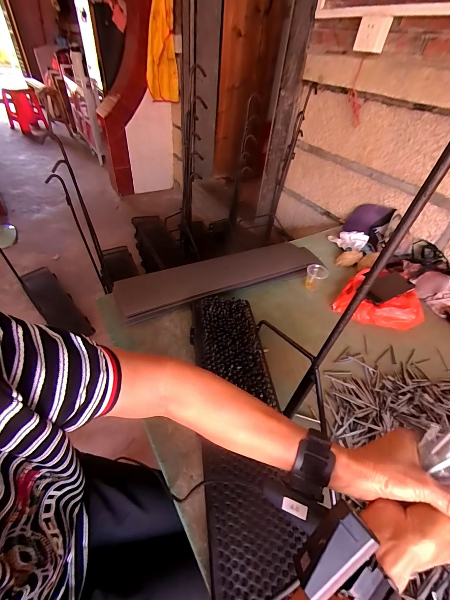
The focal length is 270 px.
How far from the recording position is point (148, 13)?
1.38 m

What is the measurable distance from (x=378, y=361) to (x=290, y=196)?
1.00 m

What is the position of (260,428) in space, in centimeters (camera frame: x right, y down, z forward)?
(3.9, 13.8, 29.6)

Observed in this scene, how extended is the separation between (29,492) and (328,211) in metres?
1.39

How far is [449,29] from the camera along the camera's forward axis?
32.02 inches

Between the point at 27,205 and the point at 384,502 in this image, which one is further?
the point at 27,205

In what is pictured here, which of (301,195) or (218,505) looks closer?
(218,505)

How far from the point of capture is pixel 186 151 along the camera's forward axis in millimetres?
1010

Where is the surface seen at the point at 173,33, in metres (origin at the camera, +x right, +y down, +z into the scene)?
(-0.273, -1.415, 1.453)

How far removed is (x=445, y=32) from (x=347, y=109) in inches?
13.11

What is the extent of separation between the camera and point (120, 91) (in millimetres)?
1799

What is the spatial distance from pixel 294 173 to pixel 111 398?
4.747 ft

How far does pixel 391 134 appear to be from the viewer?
1.00 metres

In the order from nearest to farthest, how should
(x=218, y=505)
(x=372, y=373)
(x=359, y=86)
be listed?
(x=218, y=505) < (x=372, y=373) < (x=359, y=86)

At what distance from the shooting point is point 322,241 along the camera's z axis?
106.9 centimetres

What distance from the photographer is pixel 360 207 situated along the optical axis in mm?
1148

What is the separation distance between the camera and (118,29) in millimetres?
1511

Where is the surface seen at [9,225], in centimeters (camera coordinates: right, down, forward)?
(-135.9, -46.6, 172.4)

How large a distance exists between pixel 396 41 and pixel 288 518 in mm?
1478

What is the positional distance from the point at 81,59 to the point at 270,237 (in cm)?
195.8

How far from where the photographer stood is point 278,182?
1425 mm

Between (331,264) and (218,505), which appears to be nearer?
(218,505)

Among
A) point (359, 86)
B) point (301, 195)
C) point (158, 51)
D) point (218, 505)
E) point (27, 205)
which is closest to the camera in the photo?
point (218, 505)
